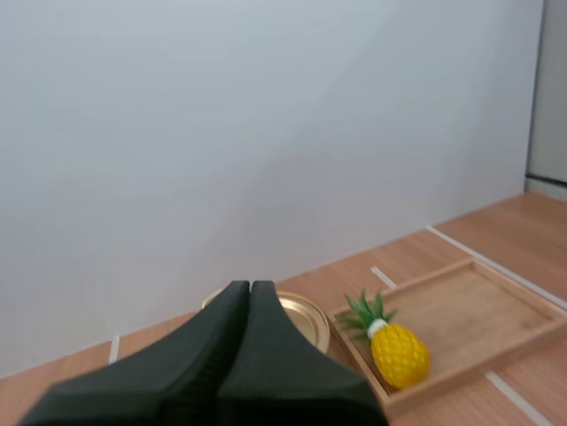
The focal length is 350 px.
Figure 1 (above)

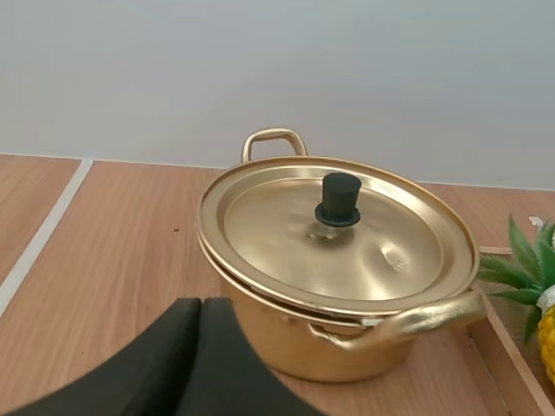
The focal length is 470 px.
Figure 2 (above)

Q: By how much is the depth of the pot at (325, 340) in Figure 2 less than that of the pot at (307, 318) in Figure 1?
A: 7.9 inches
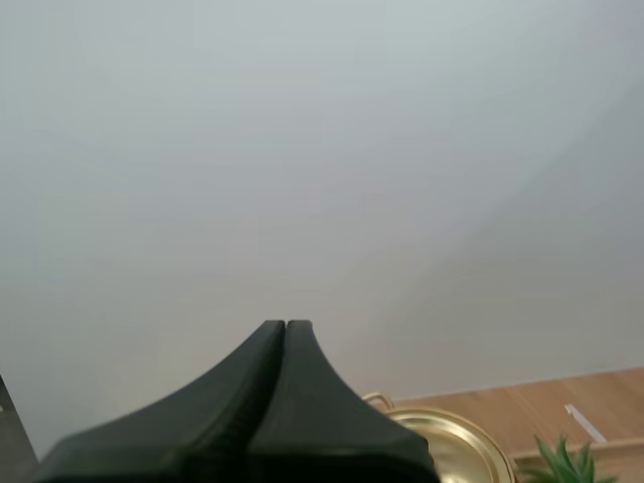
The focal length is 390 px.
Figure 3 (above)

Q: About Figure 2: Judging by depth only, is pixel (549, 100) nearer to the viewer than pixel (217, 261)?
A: no
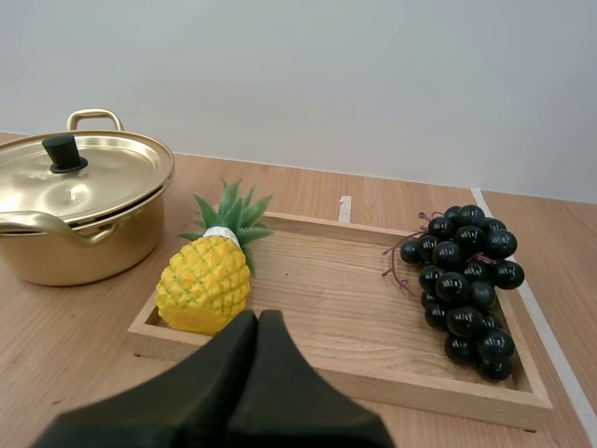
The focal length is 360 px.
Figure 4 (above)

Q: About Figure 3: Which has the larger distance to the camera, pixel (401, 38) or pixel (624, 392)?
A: pixel (624, 392)
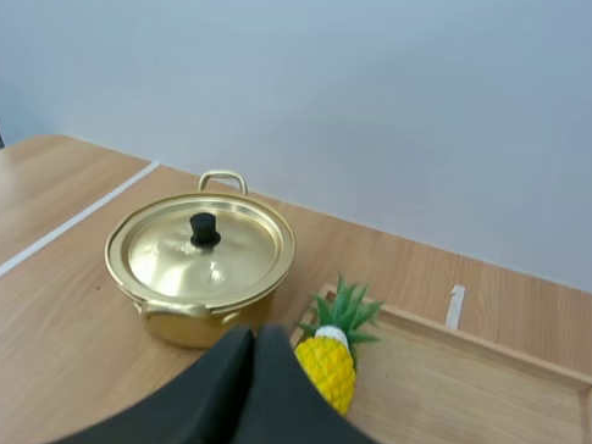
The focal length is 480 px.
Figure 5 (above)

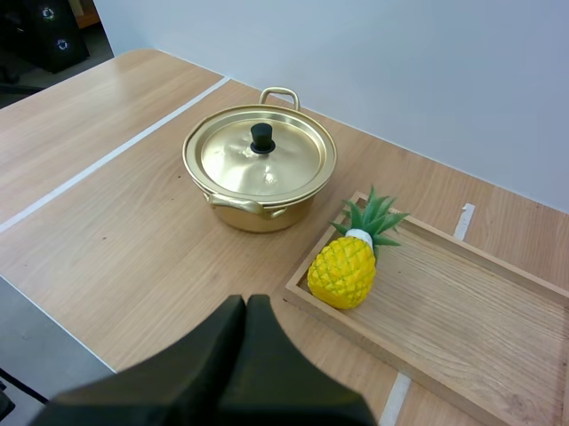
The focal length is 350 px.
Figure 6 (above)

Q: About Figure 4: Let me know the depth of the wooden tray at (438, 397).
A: 8.5 inches
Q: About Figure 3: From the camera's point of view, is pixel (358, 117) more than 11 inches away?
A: yes
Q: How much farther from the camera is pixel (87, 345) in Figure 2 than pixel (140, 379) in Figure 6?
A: 8.7 inches
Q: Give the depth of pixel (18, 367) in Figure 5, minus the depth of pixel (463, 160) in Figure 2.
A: -3.8 inches
